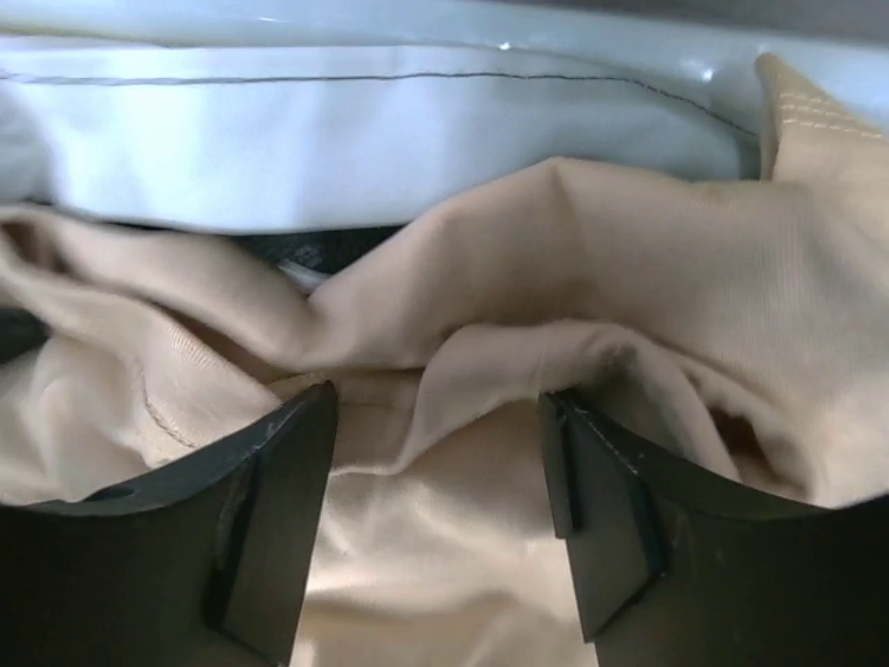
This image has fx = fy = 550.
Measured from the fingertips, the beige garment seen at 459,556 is 0.045 m away.
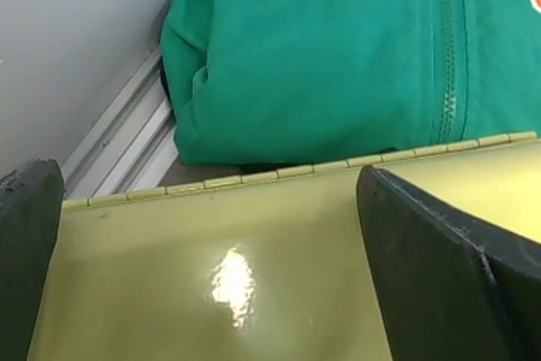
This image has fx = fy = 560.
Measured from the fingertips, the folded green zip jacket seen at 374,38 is 0.189 m away.
